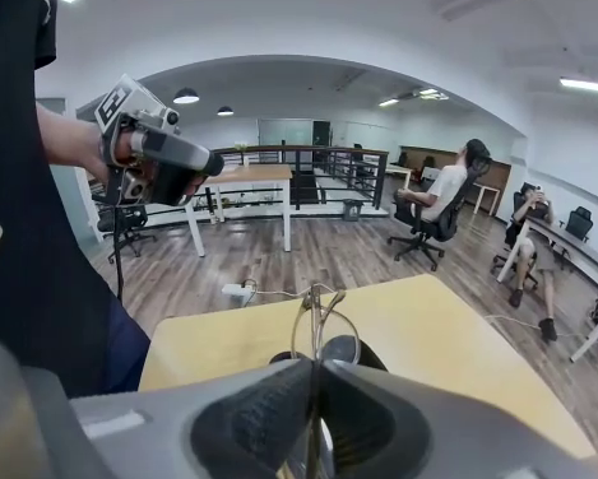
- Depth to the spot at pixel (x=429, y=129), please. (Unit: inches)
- 186.1 in.
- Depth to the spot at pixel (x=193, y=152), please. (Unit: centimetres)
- 19.0 cm from the camera.
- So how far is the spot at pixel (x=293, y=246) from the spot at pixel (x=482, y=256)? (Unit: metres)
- They're about 2.522 m apart.
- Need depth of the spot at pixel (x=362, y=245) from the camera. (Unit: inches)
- Roughly 84.4 in from the viewpoint.
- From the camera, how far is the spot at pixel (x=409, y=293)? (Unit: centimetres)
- About 36.9 cm from the camera.
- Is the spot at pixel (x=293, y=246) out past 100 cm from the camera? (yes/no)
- Yes.
